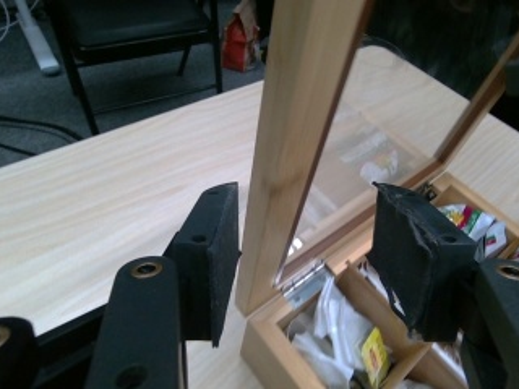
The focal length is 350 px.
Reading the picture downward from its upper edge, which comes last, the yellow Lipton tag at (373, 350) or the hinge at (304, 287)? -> the yellow Lipton tag
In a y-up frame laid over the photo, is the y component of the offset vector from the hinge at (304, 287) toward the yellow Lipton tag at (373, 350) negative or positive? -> negative
